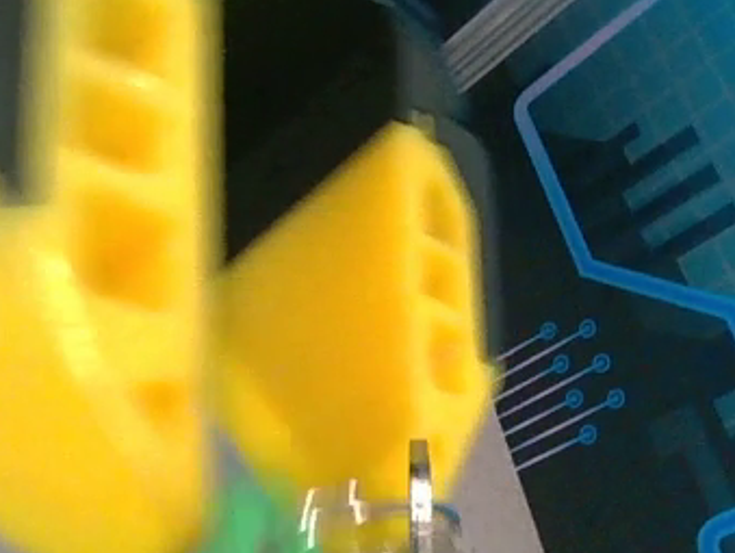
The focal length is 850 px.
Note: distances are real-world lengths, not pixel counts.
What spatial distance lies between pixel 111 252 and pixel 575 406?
75.3 cm

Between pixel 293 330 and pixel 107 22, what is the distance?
0.06m

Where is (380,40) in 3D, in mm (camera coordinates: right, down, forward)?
(2, -37, 135)

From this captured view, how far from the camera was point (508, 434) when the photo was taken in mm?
833

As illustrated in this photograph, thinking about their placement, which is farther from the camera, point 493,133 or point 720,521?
point 493,133

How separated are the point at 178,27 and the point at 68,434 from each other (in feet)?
0.14

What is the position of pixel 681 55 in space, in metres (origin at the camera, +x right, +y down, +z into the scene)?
(0.294, -0.207, 0.789)

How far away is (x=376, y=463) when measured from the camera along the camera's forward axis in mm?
112

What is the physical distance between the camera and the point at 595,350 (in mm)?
787

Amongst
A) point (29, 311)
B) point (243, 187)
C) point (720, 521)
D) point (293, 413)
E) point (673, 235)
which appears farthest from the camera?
point (673, 235)

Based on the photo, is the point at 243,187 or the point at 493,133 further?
the point at 493,133

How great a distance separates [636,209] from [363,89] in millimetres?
704

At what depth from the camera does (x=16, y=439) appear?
0.07 metres

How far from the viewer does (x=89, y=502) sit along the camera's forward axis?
7.5 centimetres

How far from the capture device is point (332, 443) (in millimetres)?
118

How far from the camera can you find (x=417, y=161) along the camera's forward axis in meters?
0.13

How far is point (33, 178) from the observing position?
2.79 inches
